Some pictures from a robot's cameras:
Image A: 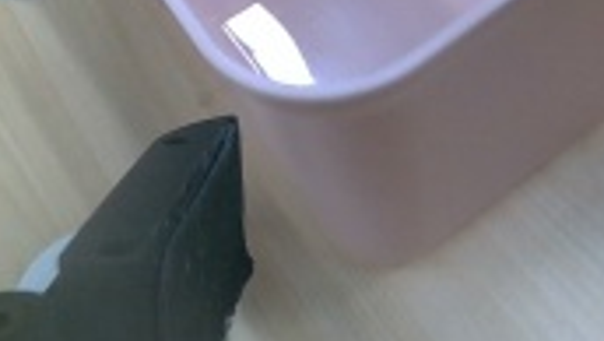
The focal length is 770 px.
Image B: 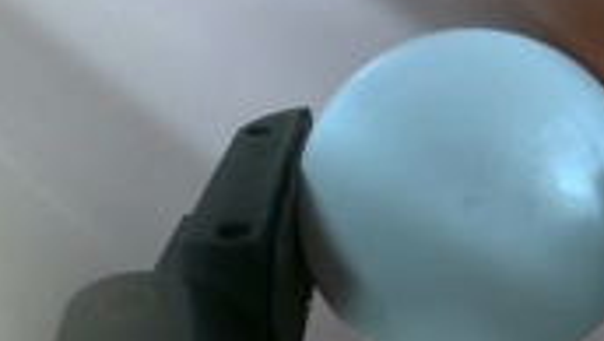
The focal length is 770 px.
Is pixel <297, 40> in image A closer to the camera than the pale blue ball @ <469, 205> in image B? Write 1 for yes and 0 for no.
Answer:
0
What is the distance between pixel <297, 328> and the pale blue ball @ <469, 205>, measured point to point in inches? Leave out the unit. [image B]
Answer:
0.9
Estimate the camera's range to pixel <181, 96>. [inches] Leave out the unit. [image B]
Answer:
6.0
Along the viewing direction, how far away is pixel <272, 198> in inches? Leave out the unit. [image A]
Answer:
10.2
